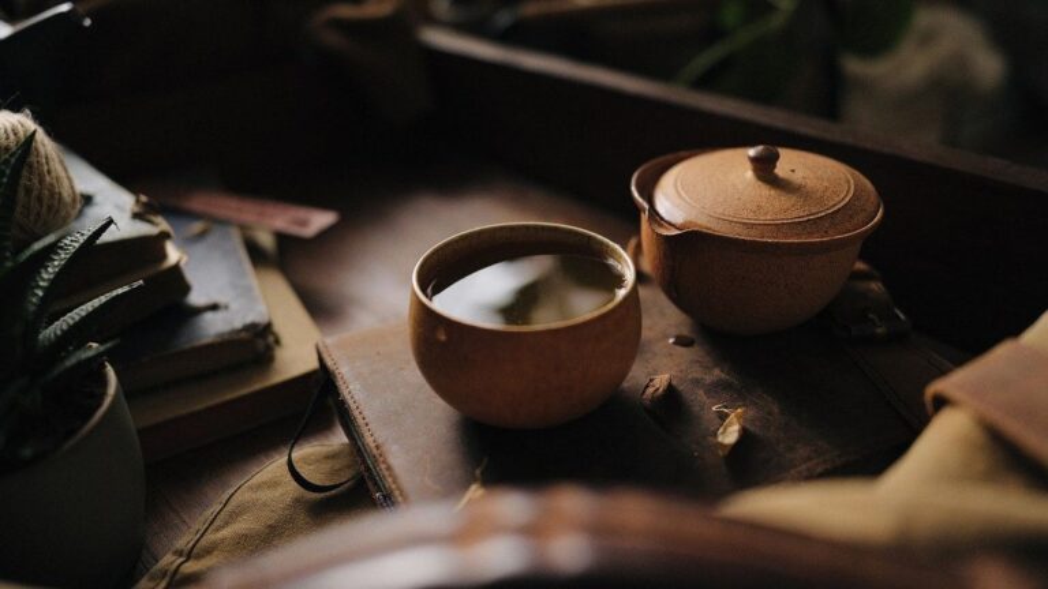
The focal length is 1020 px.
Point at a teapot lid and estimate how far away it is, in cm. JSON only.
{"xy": [767, 195], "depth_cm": 37.9}
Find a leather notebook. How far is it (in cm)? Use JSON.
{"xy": [663, 439], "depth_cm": 36.0}
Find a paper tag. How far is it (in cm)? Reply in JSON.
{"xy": [255, 212], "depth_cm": 57.1}
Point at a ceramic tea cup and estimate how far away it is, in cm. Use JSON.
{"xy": [521, 351], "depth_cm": 32.9}
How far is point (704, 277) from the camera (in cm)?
38.6
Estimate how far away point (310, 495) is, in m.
0.397
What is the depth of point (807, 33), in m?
0.692
